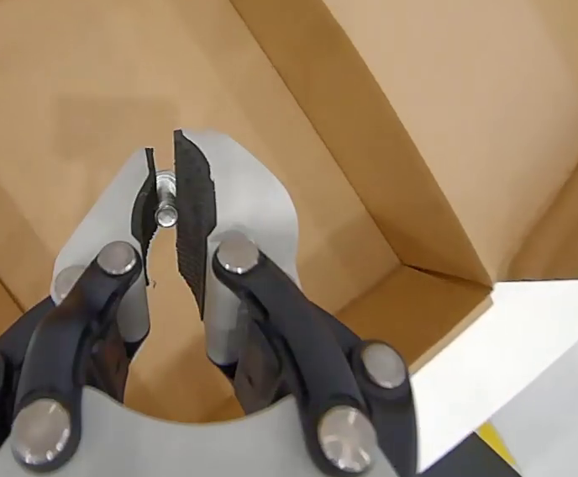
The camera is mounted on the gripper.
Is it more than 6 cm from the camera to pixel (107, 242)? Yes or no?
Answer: yes
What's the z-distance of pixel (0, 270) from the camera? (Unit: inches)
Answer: 8.1 in
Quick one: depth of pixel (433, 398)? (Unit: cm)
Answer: 31.2 cm
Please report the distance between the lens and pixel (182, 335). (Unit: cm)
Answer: 25.0 cm
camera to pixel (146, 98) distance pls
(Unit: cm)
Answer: 21.6 cm
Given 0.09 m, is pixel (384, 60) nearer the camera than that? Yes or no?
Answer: no
